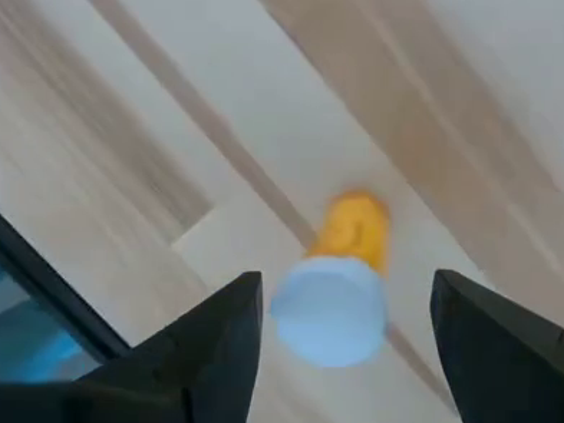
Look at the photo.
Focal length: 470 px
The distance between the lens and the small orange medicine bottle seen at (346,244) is 12.8 centimetres.
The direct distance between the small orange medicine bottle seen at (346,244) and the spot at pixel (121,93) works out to 10.4 centimetres.
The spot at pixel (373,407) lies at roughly 20.3 centimetres from the camera.
